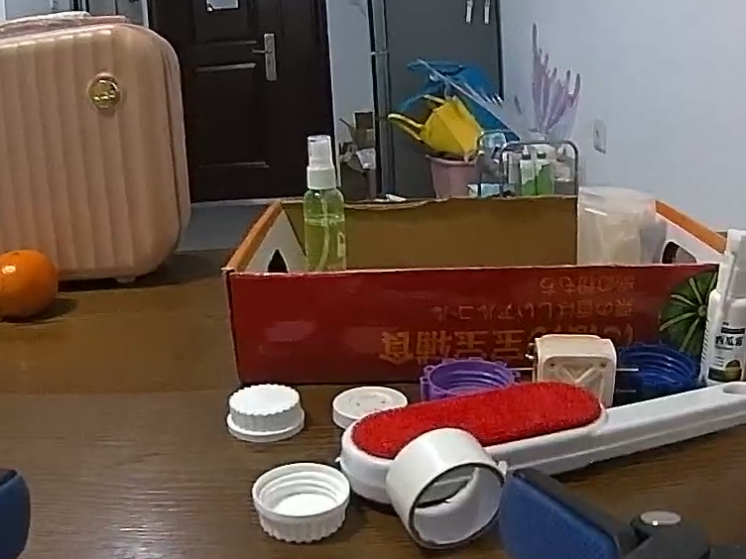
Operator: Asked to hand over the left-hand one of the two as seen in the picture, which would you give, the white spray bottle near (x=729, y=314) or the green spray bottle near (x=326, y=212)?
[a] the green spray bottle [b] the white spray bottle
Robot: [a]
Operator: Someone meant to say 'the left one' of the white ribbed cap near (x=300, y=502) and the blue cap near (x=657, y=371), as the camera sees them, but said 'the right one' by mistake. Which did they intend, the blue cap near (x=657, y=371) or the white ribbed cap near (x=300, y=502)?
[a] the white ribbed cap [b] the blue cap
Robot: [a]
Operator: If the arm must grab whichever item is horizontally nearer the left edge of the image, which does it take, the white ribbed cap near (x=300, y=502) or the cream cube near (x=573, y=363)?
[a] the white ribbed cap [b] the cream cube
Robot: [a]
Operator: Quick one: tapping the cream cube near (x=573, y=363) to move it farther from the white spray bottle near (x=729, y=314). left or right side, as seen in the image?
[a] left [b] right
Robot: [b]
Operator: If the two objects were actually the same size, which would look bigger in the image, the white ribbed cap near (x=300, y=502) or the green spray bottle near (x=326, y=212)?
[a] the green spray bottle [b] the white ribbed cap
Robot: [b]
Operator: If every pixel's x is replaced by the image width minus x, which side of the green spray bottle near (x=326, y=212) does the blue cap near (x=657, y=371) land on, right or left?
[a] left [b] right
Robot: [a]
